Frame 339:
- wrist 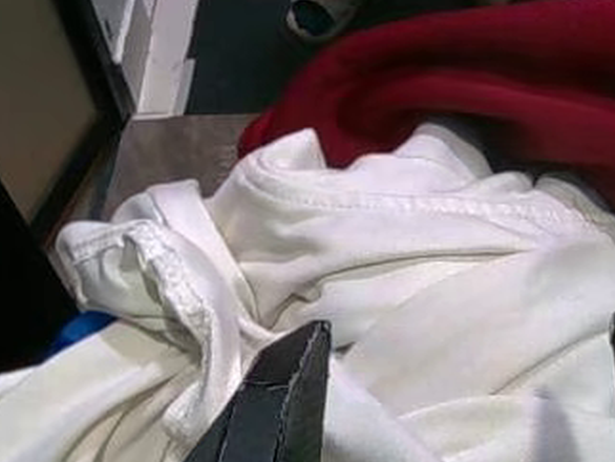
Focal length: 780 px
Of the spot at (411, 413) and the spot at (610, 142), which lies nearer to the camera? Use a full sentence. From the camera's viewpoint, the closer of the spot at (411, 413) and the spot at (610, 142) is the spot at (411, 413).
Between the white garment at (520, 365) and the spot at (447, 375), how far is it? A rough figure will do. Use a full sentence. distance from the spot at (447, 375) to the white garment at (520, 365) is roughly 14 mm
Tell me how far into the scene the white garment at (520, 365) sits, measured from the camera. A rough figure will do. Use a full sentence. The camera sees the white garment at (520, 365) at a depth of 146 mm.
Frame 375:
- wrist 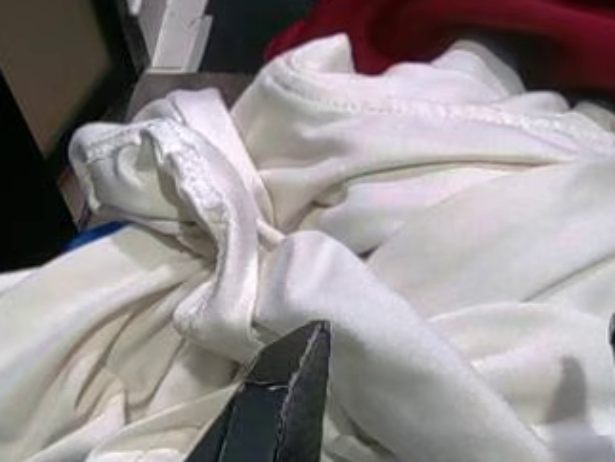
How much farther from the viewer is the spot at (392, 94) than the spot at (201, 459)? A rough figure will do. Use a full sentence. The front-to-back separation from the spot at (201, 459) back to the spot at (392, 94) is 96 mm.
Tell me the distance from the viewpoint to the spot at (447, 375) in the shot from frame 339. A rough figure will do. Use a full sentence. Measured from the camera, the spot at (447, 375) in the shot from frame 339 is 150 mm away.
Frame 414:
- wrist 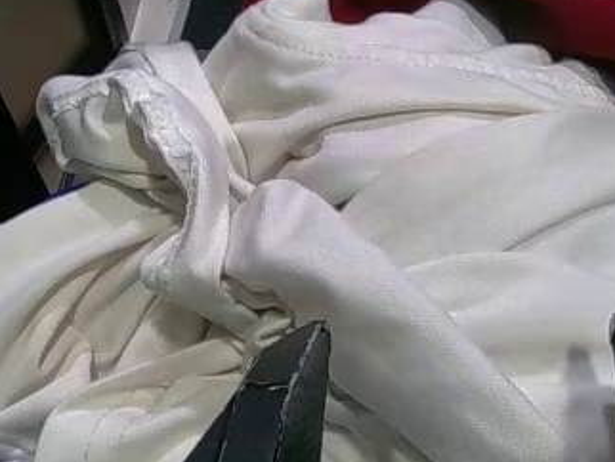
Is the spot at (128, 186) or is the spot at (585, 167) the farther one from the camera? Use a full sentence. In terms of distance to the camera, between the spot at (128, 186) and the spot at (585, 167) the larger belongs to the spot at (128, 186).
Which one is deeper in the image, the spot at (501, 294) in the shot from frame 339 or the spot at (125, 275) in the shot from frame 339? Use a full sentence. Ranking the spot at (125, 275) in the shot from frame 339 and the spot at (501, 294) in the shot from frame 339 by depth, the farther comes out as the spot at (125, 275) in the shot from frame 339.
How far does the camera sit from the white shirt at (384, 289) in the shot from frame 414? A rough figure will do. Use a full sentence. Relative to the camera, the white shirt at (384, 289) in the shot from frame 414 sits at a depth of 126 mm.
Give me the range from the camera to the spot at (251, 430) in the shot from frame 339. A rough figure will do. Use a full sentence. By my estimate, the spot at (251, 430) in the shot from frame 339 is 85 mm from the camera.
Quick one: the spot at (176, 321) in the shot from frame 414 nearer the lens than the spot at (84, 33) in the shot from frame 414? yes
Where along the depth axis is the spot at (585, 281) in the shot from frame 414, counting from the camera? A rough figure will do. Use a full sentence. The distance between the lens and the spot at (585, 281) in the shot from frame 414 is 132 mm.
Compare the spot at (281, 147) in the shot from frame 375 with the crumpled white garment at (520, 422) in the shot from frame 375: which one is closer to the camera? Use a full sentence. Comparing the spot at (281, 147) in the shot from frame 375 and the crumpled white garment at (520, 422) in the shot from frame 375, the smaller distance from the camera belongs to the crumpled white garment at (520, 422) in the shot from frame 375.
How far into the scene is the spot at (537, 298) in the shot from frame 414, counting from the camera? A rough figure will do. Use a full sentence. The z-distance from the camera to the spot at (537, 298) in the shot from frame 414 is 129 mm.
